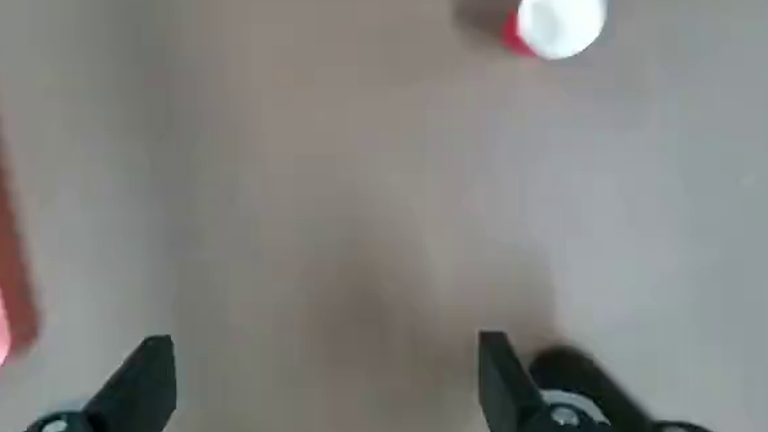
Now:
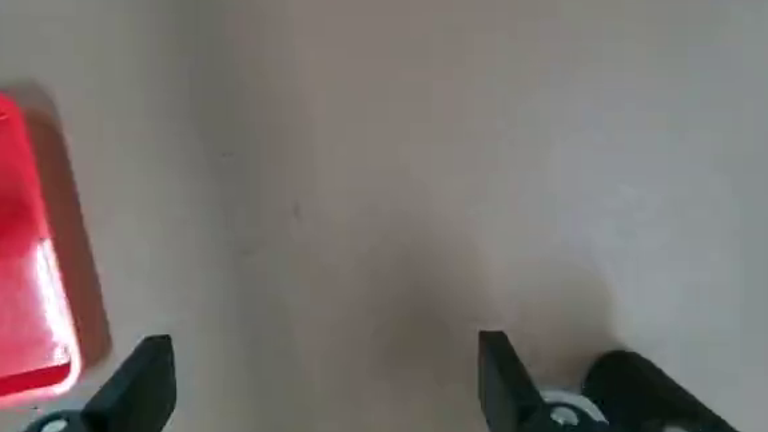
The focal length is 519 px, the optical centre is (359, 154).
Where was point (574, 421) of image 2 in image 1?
on the gripper
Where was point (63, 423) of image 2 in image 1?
on the gripper
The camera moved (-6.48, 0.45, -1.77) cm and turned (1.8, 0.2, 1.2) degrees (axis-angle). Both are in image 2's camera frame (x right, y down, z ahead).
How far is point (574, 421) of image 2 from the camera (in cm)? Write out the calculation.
Same point in image 1: it moves with the camera, so can't triangulate
Estimated depth: about 9.3 cm
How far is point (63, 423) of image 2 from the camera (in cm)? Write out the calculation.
Same point in image 1: it moves with the camera, so can't triangulate
Estimated depth: about 9.7 cm
